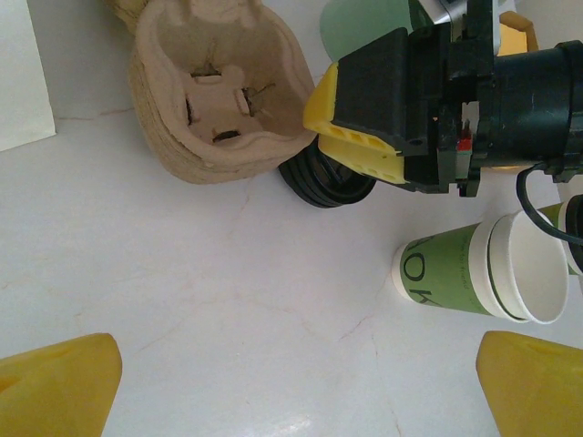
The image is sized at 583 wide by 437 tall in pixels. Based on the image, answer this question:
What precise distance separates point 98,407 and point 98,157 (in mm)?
201

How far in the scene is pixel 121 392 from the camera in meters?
0.229

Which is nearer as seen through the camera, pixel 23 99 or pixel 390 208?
pixel 23 99

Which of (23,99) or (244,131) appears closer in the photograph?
(23,99)

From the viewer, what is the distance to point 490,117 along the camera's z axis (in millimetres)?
152

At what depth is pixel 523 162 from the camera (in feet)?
0.577

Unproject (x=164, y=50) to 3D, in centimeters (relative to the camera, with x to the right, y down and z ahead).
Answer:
(-7.4, -9.7, 20.6)

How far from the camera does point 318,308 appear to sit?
1.028 ft

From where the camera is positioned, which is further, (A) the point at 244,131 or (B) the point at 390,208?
(B) the point at 390,208

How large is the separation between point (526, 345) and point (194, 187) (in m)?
0.240

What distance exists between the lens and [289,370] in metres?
0.289

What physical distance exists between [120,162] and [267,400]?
209 millimetres

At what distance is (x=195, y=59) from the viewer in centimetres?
23.0

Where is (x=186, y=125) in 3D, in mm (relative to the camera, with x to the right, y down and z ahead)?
(-55, -49, 187)

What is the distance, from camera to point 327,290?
1.052 ft

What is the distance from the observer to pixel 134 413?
0.755ft

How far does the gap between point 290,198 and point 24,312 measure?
204 millimetres
